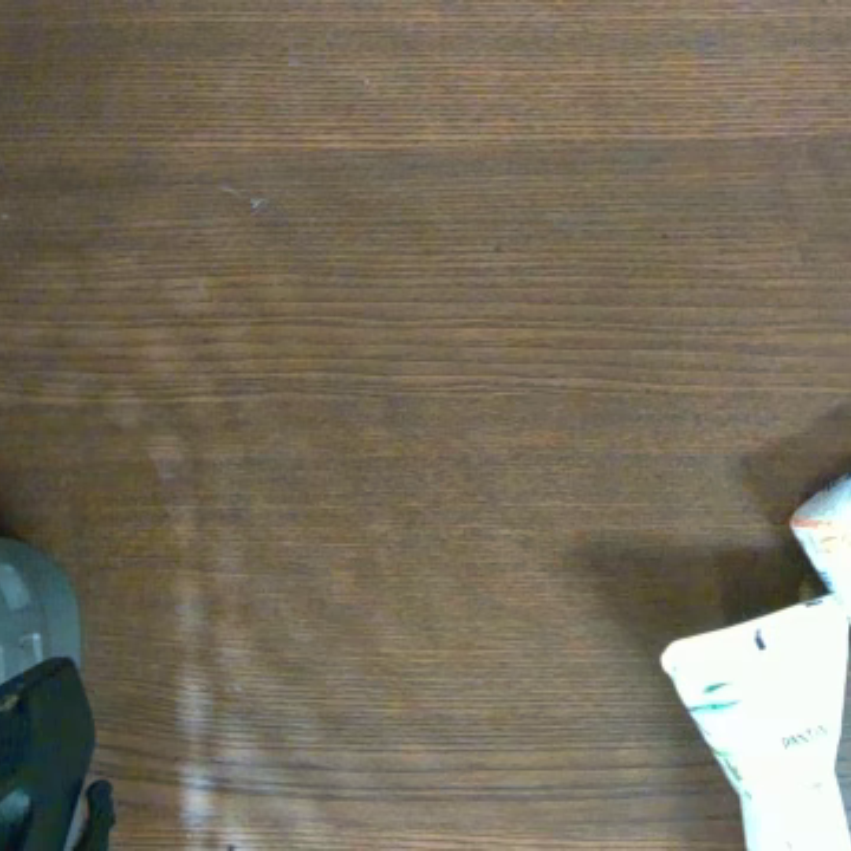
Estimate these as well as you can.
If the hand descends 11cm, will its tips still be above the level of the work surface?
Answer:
Yes
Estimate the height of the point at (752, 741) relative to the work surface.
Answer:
4.7cm
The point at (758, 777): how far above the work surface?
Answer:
4.2cm
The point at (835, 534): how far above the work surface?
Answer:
2.9cm
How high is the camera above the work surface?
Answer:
31.3cm
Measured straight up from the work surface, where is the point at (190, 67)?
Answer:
0.0cm
